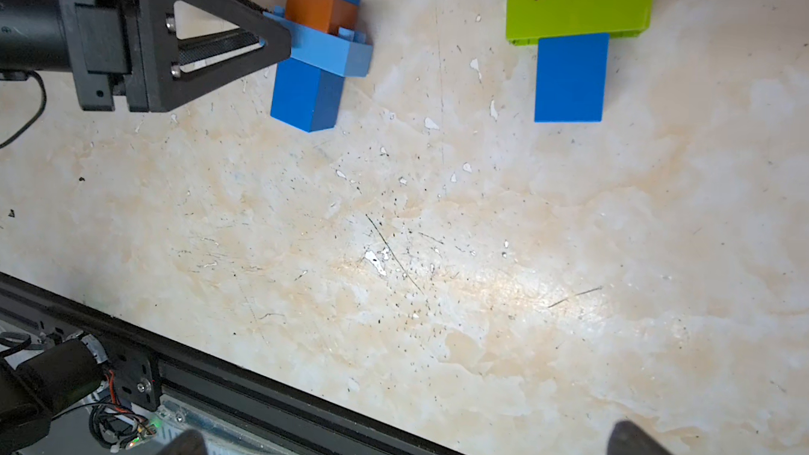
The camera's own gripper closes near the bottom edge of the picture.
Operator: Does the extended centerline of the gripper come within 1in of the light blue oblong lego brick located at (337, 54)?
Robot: no
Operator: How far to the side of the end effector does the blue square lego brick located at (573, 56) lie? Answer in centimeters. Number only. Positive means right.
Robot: 8.0
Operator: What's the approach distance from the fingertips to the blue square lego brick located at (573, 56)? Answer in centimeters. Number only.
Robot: 14.6
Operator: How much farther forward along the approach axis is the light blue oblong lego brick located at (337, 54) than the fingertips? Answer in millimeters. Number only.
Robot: 195
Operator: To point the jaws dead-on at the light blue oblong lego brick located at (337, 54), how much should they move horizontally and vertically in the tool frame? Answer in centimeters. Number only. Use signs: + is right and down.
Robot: -4.3, -6.1
